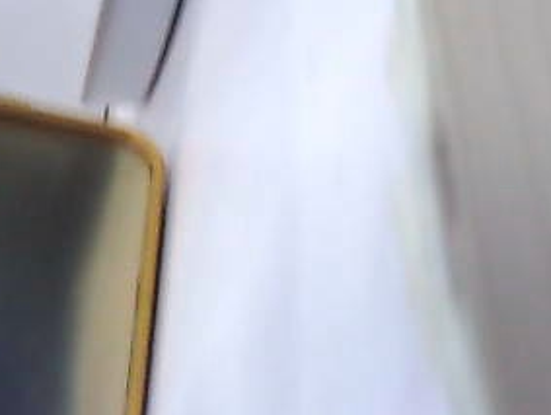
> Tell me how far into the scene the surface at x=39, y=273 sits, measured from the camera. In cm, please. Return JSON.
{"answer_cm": 17.0}
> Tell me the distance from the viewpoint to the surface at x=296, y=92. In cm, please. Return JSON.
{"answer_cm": 10.2}
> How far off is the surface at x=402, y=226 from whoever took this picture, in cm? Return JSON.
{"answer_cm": 6.2}
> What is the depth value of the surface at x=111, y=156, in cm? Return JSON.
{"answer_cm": 19.4}
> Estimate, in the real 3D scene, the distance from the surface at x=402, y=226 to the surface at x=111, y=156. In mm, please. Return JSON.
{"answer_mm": 140}
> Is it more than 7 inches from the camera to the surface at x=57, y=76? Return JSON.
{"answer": true}
